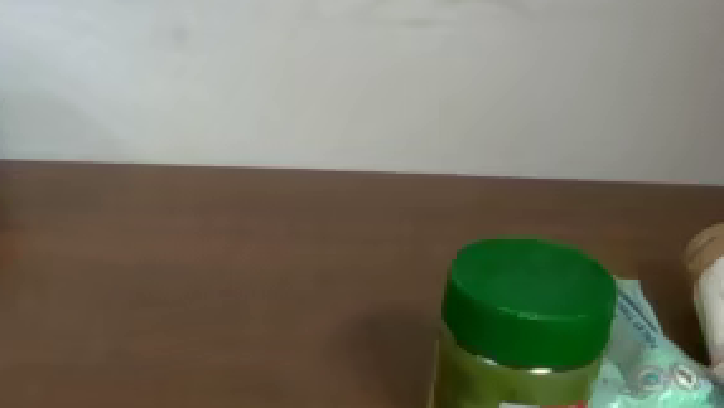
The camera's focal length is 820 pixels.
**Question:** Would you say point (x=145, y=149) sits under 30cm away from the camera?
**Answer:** nope

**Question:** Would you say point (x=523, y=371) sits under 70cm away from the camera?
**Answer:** yep

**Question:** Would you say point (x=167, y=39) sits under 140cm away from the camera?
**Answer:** yep

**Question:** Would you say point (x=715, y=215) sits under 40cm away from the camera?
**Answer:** nope

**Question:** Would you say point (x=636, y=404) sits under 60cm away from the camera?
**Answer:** yep

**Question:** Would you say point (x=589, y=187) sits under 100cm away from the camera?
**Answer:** yep

